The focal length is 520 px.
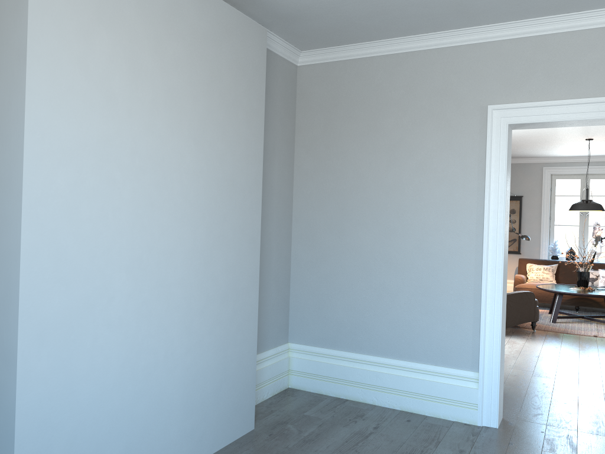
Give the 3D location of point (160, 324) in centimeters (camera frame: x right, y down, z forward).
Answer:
(-71, 50, 262)

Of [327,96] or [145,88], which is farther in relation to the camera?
[327,96]

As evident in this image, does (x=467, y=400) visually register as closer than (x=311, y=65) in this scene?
Yes

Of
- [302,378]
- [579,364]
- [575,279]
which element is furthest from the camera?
[575,279]

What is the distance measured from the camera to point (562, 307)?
9.25 m

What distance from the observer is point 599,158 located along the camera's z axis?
9.58 meters

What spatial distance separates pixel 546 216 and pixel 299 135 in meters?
7.37

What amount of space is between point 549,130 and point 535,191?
10.3ft

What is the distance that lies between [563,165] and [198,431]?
916 centimetres

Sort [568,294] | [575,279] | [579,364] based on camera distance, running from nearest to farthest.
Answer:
[579,364] < [568,294] < [575,279]

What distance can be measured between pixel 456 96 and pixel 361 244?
1287 millimetres

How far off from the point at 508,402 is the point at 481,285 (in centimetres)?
113

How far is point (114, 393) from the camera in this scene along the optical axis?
7.80 feet

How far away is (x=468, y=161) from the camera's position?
369 centimetres

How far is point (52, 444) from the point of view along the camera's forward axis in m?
2.10

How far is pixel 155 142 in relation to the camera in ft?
8.38

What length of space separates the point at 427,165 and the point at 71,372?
2706 mm

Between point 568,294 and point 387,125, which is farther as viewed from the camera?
point 568,294

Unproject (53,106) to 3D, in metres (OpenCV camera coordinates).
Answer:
(-0.98, -0.46, 2.06)

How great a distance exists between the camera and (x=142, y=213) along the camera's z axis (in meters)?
2.49

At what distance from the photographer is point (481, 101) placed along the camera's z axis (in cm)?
365

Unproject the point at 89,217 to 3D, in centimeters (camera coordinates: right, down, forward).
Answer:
(-90, -2, 223)

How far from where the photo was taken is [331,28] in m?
3.72
